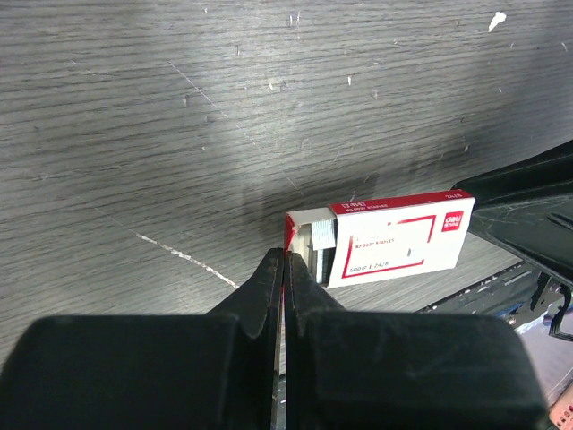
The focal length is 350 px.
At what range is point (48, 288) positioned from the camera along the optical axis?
4.90 inches

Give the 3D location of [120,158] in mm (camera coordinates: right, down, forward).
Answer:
(-55, -19, 115)

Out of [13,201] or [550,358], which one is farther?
[550,358]

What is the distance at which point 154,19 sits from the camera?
0.100 metres

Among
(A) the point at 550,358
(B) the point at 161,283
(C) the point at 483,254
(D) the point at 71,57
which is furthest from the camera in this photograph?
(A) the point at 550,358

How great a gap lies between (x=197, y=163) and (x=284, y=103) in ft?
0.130

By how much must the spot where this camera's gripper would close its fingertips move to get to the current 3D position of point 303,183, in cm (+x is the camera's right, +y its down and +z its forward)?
(1.0, -3.2, 0.5)

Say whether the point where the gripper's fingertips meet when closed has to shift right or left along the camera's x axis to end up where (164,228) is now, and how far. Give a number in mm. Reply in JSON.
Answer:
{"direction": "left", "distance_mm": 45}

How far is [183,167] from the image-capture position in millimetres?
126

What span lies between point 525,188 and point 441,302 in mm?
130

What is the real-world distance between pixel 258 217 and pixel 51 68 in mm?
88

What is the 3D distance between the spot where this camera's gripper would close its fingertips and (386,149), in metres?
0.072

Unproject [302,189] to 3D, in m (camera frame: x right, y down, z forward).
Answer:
(0.007, -0.012, 0.156)

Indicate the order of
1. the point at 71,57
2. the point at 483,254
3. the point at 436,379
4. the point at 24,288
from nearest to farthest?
the point at 436,379 → the point at 71,57 → the point at 24,288 → the point at 483,254

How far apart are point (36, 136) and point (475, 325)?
0.118 metres

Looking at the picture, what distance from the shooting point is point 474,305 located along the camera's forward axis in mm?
308

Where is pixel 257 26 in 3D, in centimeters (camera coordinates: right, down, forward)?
(-1.0, -6.2, 11.4)

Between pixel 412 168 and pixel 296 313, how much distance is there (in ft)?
0.428

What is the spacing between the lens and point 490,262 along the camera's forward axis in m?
0.283

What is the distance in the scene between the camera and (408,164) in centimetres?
18.0

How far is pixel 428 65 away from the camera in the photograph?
15.5 cm

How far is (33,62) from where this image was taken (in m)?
0.093

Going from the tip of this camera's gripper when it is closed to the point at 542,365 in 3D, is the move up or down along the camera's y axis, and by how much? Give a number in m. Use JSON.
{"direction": "down", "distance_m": 0.210}

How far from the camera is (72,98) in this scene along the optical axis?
0.330 ft

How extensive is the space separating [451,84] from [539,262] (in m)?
0.096

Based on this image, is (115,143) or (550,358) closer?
(115,143)

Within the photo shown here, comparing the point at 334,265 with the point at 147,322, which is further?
the point at 334,265
